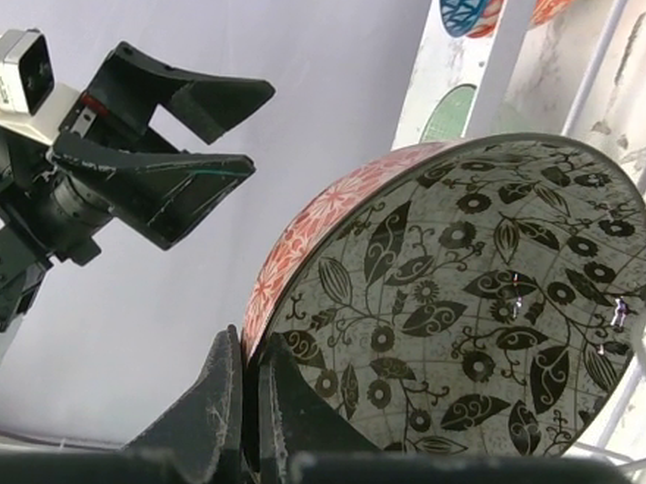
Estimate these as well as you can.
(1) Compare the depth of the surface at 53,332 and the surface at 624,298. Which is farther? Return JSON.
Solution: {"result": "surface at 53,332"}
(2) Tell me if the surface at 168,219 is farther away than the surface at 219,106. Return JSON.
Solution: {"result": false}
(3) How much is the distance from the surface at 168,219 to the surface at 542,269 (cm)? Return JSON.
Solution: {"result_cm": 25.6}
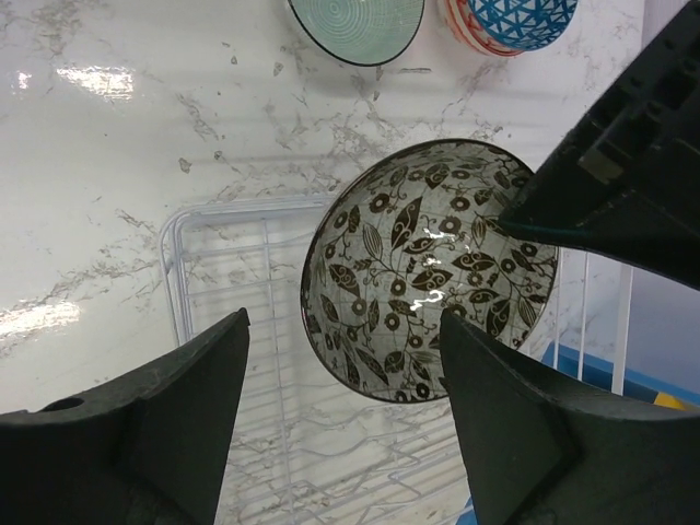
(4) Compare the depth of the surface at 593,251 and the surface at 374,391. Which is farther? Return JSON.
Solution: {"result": "surface at 374,391"}
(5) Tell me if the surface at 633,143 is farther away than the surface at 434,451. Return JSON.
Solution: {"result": false}
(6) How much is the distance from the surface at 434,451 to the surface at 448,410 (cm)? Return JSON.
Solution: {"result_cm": 4.8}
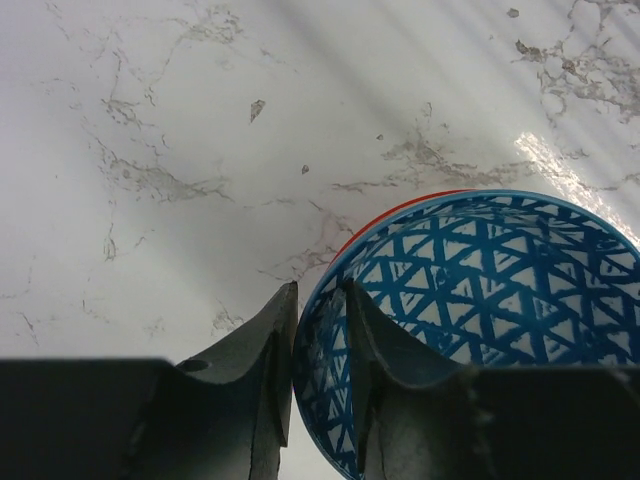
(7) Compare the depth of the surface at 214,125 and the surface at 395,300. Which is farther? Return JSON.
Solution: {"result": "surface at 214,125"}
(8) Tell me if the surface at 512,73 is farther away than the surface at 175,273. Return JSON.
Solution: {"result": false}
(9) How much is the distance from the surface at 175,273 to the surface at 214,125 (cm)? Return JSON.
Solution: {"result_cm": 8.1}
